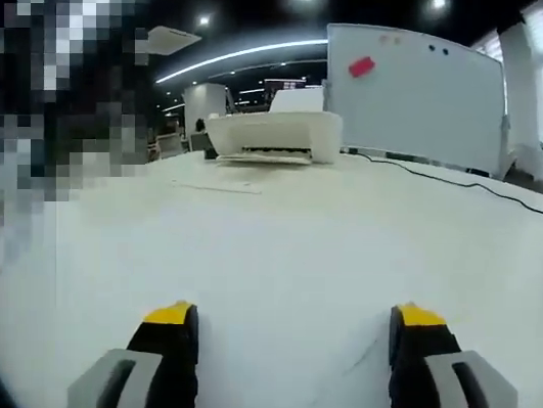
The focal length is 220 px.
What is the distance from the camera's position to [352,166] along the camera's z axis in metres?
0.57

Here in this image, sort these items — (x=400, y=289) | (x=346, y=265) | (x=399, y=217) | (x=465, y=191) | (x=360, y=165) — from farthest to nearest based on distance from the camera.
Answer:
1. (x=360, y=165)
2. (x=465, y=191)
3. (x=399, y=217)
4. (x=346, y=265)
5. (x=400, y=289)

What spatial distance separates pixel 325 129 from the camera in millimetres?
546

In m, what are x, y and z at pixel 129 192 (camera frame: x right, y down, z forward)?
(-0.329, -0.029, 0.419)

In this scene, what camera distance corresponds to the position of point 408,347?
0.06 meters

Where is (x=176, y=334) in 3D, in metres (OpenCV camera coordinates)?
(-0.043, 0.056, 0.075)

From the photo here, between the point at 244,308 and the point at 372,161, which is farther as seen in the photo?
the point at 372,161

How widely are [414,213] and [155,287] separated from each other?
30.8 cm

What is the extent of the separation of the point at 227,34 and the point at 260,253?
411.2 cm

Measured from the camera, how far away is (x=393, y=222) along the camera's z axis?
0.23 m

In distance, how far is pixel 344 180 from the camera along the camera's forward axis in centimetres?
42.2

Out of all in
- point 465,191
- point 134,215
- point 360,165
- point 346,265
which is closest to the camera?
point 346,265

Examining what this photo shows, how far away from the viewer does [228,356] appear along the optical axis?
0.289 feet

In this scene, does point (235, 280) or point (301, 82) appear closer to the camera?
point (235, 280)

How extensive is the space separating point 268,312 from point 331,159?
0.56m

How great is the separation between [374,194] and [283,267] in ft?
0.78

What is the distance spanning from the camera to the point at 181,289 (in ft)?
0.45

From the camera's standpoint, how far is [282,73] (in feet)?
15.99

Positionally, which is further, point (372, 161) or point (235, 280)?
point (372, 161)

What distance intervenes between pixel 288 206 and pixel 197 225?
123 millimetres

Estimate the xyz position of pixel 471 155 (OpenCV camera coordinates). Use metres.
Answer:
(0.876, -0.230, 0.625)

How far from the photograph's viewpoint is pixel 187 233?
224 mm

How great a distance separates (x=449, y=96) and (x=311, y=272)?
987mm
